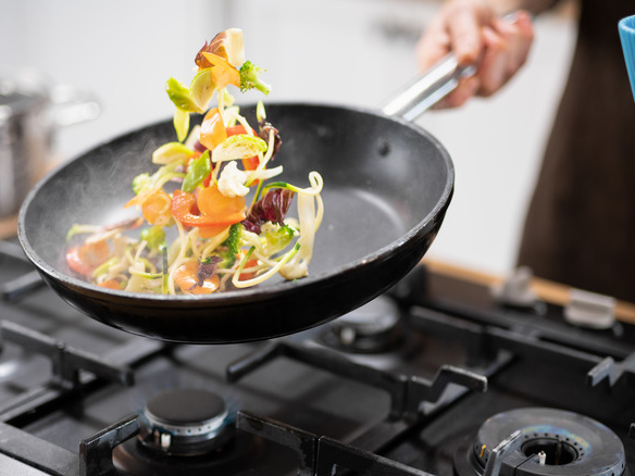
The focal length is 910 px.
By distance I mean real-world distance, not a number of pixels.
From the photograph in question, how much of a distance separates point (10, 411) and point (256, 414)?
232 mm

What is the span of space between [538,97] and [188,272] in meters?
1.67

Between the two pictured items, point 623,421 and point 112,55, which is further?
point 112,55

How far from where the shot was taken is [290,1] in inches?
100

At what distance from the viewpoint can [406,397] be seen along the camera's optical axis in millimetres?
814

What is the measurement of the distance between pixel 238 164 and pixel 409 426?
30 cm

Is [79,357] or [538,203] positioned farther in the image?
[538,203]

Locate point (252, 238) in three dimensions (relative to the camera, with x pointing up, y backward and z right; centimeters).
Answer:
(0, -74, -5)

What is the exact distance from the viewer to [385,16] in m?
2.38

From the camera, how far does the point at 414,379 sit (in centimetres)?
81

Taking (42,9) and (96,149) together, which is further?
(42,9)

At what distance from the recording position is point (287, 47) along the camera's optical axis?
2611mm

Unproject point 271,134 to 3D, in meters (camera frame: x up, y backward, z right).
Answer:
(0.08, -0.75, -0.04)

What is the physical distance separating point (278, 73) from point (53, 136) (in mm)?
1433

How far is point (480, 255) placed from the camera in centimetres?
259

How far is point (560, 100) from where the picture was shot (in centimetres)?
148

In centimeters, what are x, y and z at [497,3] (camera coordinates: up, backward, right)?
(33, -128, 25)

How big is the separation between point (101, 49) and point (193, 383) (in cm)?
210

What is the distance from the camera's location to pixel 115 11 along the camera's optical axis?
8.99ft

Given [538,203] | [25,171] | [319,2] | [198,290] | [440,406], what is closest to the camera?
[198,290]

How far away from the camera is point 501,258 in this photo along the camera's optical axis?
2548mm

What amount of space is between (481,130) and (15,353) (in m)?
1.64

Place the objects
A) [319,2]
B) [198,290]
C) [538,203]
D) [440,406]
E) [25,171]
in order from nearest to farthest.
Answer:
1. [198,290]
2. [440,406]
3. [25,171]
4. [538,203]
5. [319,2]
